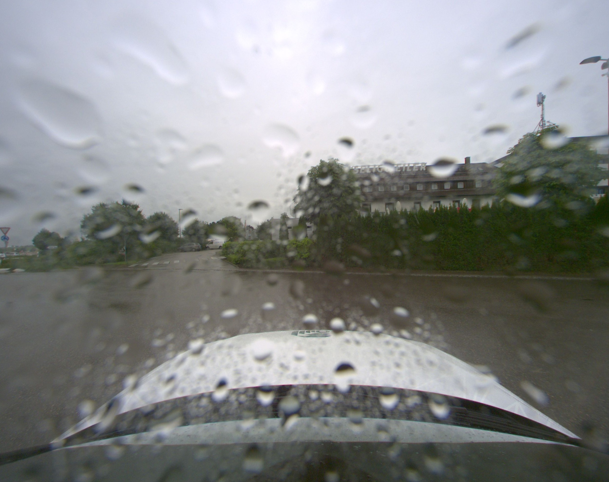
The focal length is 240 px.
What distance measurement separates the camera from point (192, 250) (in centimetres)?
4181

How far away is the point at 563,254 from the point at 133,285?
1697 cm

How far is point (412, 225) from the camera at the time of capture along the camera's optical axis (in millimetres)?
11163

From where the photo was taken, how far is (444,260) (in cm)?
1061

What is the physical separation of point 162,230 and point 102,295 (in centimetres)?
3961

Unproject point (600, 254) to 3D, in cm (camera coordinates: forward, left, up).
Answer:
(848, -1087, -47)

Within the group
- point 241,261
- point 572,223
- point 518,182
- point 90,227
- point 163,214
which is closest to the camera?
point 572,223

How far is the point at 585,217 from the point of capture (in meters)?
8.68

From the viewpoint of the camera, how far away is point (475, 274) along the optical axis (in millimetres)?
9531

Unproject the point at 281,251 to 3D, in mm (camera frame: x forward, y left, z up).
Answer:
(15816, 1550, -707)

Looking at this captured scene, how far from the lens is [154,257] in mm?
29386

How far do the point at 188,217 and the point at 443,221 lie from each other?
50.7 meters

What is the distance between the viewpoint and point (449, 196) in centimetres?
3141

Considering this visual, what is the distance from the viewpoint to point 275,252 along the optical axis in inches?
700

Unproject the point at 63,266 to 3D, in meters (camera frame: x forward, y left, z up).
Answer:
(19.91, 20.07, -2.14)

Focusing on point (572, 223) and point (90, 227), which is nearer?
point (572, 223)

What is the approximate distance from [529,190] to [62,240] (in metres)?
98.3

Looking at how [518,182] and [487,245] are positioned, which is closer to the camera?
[487,245]

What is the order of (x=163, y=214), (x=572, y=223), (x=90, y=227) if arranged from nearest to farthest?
(x=572, y=223) < (x=90, y=227) < (x=163, y=214)

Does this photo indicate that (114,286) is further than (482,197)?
No

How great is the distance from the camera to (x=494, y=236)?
9838 mm

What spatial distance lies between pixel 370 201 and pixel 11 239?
1557 inches

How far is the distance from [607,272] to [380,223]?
8.27 m
